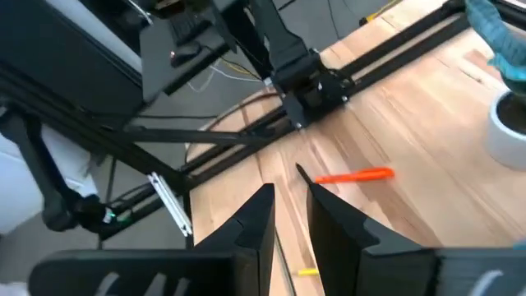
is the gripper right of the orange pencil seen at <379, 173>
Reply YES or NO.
NO.
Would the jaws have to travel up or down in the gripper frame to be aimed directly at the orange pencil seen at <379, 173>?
Down.
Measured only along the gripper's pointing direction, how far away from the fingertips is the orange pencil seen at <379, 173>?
0.307 m.
